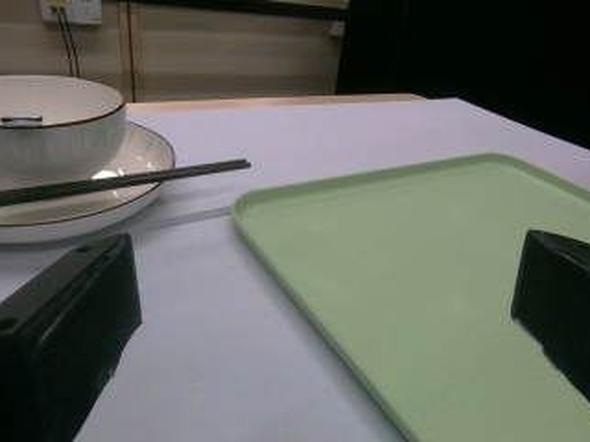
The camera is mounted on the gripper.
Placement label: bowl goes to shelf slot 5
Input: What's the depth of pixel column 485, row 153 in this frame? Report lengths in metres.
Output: about 0.475 m
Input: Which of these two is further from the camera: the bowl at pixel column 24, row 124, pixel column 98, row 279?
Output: the bowl at pixel column 24, row 124
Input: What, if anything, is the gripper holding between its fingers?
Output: Nothing
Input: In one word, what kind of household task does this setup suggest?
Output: Tableware
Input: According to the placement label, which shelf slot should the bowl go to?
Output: Slot 5
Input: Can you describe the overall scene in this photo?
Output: A table with a pale white or lavender surface holds a flat green tray on the right and a white bowl on a matching dish on the left, with dark chopsticks resting across the dish. Two black gripper fingers show at the left and right edges. Behind the table are a beige wall with power sockets and a large dark area.
